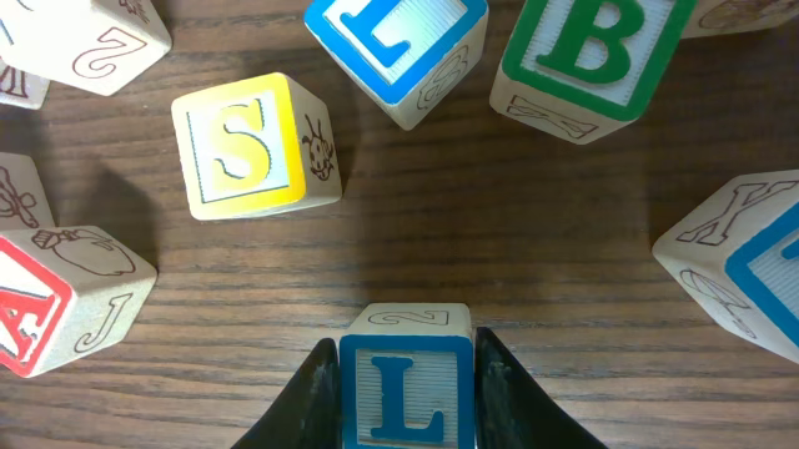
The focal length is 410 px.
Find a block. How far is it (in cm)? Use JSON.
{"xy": [254, 131], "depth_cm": 9.3}
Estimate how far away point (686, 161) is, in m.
0.11
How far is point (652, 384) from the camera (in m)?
0.11
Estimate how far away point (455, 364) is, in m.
0.08
